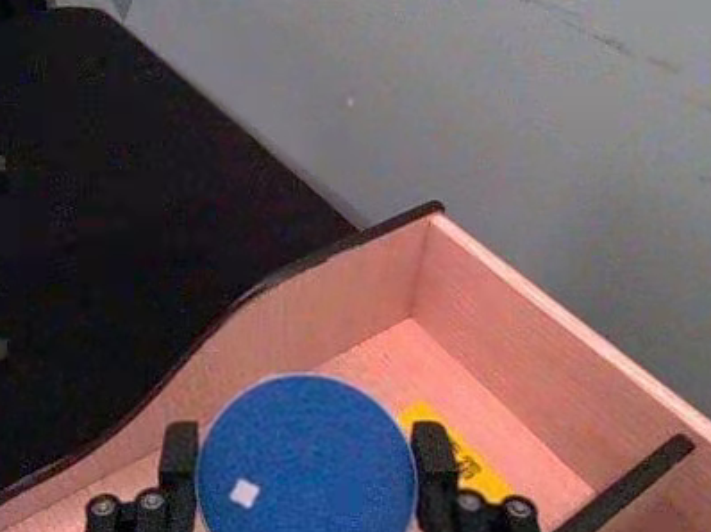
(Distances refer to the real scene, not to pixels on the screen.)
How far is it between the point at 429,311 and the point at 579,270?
0.099 metres

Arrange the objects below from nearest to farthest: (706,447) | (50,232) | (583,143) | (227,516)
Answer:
(227,516), (706,447), (583,143), (50,232)

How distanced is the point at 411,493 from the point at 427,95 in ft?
0.857

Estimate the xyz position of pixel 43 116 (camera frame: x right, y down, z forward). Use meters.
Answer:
(-0.251, -0.120, 0.537)

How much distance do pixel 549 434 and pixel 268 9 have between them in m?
0.330

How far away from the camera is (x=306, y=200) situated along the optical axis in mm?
486

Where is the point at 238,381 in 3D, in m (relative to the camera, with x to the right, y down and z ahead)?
(-0.041, 0.040, 0.247)

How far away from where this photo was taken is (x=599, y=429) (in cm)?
23.3

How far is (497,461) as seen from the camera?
0.252m

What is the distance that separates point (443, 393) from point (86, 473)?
5.12 inches

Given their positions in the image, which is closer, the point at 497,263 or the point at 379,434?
the point at 379,434

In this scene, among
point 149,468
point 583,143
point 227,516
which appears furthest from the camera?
point 583,143

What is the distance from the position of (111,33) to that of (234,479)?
0.605 meters

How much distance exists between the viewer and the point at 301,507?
5.96 inches

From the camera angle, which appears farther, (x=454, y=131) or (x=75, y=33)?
(x=75, y=33)

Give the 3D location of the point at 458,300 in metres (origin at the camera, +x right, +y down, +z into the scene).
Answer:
(0.037, 0.013, 0.267)

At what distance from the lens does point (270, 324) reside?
23.8 cm

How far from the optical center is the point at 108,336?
1.256ft

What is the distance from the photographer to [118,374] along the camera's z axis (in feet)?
1.198

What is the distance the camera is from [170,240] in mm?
445

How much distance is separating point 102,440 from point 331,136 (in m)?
0.289

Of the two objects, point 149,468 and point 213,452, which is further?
point 149,468

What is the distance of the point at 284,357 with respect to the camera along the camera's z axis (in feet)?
0.842
